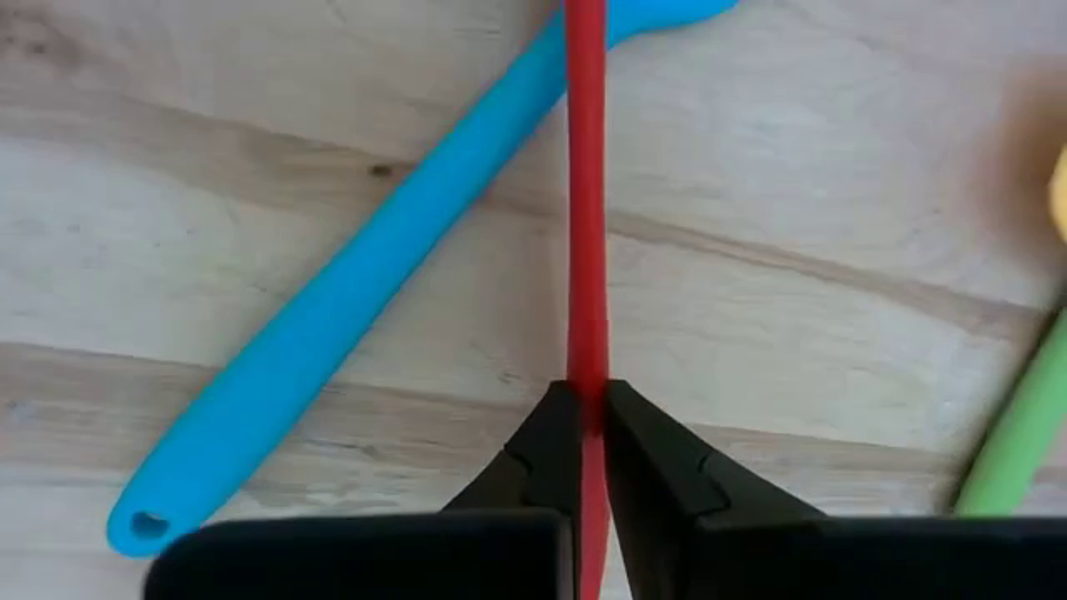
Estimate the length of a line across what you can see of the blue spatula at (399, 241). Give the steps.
True size ≈ 12.6 cm
Edge pixels: (120, 551), (564, 58)
Apparent size = √((564 − 120)² + (551 − 58)²) = 663 px
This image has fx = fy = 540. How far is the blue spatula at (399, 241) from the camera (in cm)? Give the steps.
Distance from the camera = focal length × true size ÷ apparent size = 540 × 12.6 ÷ 663 = 10.3 cm
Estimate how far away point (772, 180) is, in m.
0.118
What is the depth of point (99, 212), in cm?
9.5
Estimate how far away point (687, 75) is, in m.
0.108
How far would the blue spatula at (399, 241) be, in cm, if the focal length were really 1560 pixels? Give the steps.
Distance from the camera = focal length × true size ÷ apparent size = 1560 × 12.6 ÷ 663 = 29.6 cm
